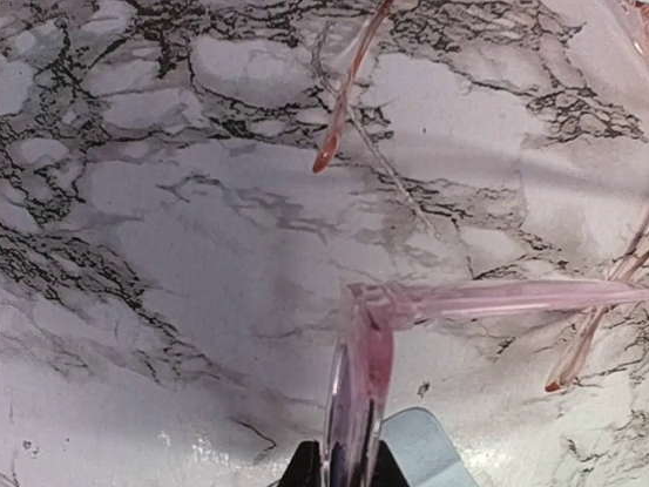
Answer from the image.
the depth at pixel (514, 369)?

Around 123 millimeters

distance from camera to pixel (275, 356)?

Around 115 millimeters

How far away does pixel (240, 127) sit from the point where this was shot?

Around 113 millimeters

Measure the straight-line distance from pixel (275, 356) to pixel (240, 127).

Around 69 millimeters

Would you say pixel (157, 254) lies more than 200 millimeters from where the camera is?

No

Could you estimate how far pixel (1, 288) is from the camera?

Around 105 millimeters

